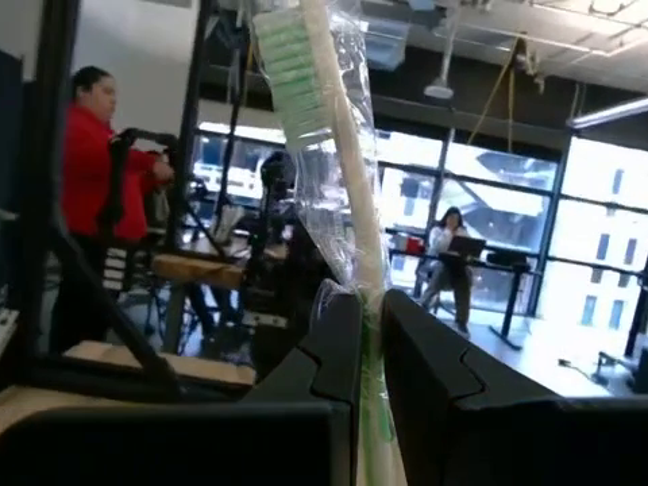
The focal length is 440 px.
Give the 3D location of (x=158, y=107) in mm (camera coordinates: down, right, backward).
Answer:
(-1061, -1290, -3440)

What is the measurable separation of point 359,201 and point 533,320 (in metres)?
5.12

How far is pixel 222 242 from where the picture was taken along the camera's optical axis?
2008 mm

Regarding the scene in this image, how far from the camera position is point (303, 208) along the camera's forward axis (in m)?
0.12

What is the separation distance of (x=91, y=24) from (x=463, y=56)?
3351 millimetres

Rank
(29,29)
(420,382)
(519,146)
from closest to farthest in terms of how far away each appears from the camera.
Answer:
(420,382) < (29,29) < (519,146)

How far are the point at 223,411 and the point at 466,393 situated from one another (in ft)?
0.12

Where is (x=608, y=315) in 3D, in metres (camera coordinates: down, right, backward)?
(0.764, 3.008, -4.520)

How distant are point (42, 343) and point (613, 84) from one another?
16.837ft

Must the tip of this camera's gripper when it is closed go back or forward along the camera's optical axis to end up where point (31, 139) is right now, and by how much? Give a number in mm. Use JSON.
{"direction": "forward", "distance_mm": 477}

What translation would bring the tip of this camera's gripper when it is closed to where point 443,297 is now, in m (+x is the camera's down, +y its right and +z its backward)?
(0.500, 1.124, -4.033)

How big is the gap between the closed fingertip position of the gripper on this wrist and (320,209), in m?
0.03

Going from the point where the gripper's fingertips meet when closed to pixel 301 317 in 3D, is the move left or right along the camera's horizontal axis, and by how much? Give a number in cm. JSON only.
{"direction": "left", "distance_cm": 3.9}

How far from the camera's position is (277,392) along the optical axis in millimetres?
61

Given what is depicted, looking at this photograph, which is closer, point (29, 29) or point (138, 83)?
point (29, 29)

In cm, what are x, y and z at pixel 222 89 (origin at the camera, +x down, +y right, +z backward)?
(-129.3, -85.6, -370.0)

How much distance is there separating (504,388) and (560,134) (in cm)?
511.7

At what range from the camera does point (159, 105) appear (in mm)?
3440

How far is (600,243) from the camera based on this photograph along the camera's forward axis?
14.800 ft

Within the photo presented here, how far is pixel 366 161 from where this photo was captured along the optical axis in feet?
0.37

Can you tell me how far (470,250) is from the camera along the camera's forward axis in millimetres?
3902

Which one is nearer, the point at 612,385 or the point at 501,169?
the point at 612,385

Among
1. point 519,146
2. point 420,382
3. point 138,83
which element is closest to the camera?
point 420,382

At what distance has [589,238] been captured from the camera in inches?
177.61

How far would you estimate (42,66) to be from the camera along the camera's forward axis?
582mm

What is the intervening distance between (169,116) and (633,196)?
4.61 meters
